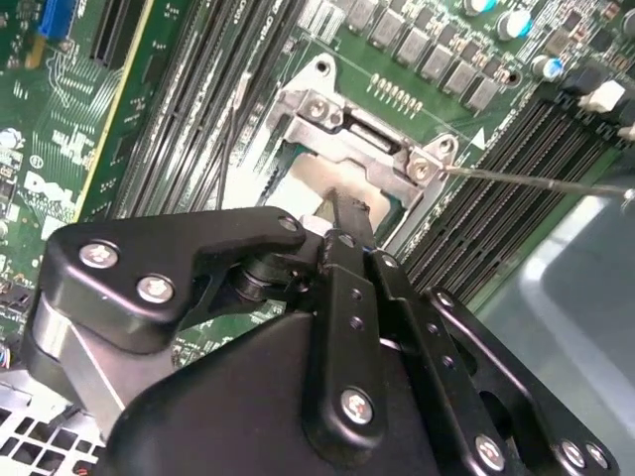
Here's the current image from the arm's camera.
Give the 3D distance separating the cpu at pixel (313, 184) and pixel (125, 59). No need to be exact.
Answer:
8 cm
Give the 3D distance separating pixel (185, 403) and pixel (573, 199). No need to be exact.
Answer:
17 cm
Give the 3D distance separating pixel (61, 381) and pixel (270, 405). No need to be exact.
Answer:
4 cm
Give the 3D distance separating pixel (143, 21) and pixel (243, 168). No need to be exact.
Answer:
6 cm
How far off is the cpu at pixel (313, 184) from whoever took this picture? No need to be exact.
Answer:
16 cm
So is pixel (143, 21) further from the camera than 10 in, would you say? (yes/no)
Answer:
no
